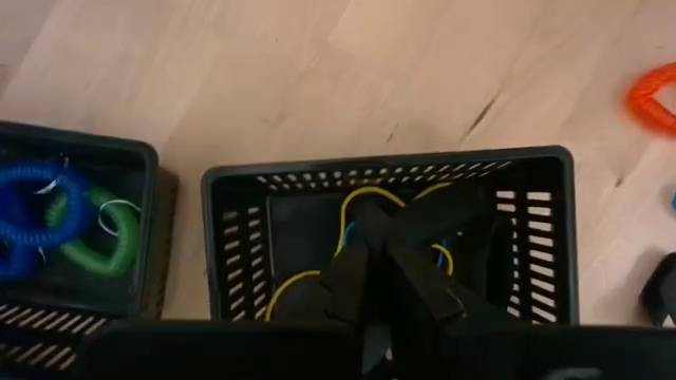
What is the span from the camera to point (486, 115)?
194mm

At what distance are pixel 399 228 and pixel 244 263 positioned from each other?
0.255 feet

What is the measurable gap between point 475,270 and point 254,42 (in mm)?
175

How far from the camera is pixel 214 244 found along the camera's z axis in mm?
145

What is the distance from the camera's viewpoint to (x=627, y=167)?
7.67 inches

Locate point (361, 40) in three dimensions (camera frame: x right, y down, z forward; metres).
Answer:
(0.012, -0.087, 0.193)

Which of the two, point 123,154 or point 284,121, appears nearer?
point 123,154

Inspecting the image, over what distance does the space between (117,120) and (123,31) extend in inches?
2.01

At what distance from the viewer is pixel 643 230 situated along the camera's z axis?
196 millimetres

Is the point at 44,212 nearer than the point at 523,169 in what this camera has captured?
No

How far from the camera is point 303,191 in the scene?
188mm

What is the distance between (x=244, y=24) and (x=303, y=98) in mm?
54

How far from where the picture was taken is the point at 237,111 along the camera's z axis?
19.5 centimetres

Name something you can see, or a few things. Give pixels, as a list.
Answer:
- yellow rubber bands [363,201]

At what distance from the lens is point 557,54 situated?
0.193 m

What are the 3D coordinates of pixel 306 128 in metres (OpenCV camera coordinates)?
(-0.019, -0.037, 0.195)

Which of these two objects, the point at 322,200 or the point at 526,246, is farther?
the point at 322,200

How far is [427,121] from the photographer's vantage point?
0.638 ft
